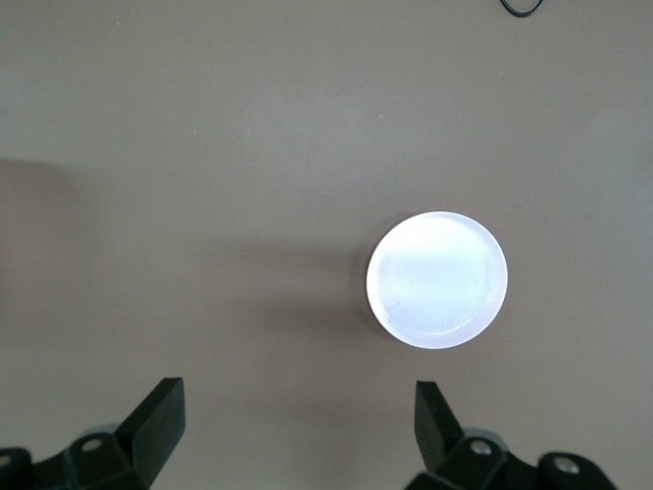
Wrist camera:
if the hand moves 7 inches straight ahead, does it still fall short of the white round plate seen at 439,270 Yes.
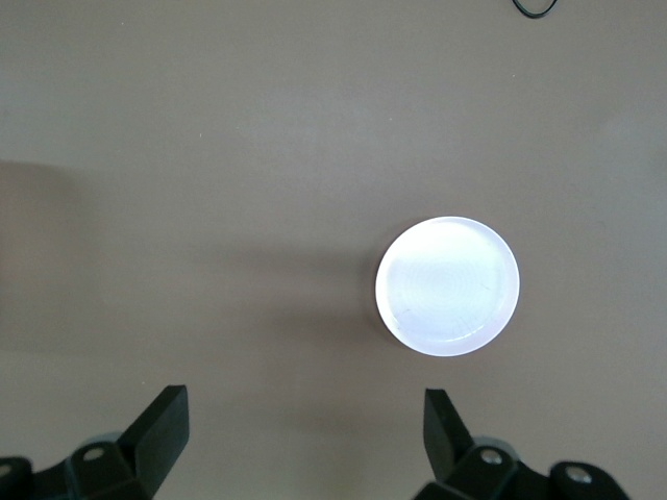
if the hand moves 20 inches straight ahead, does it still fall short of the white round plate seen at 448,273 No.
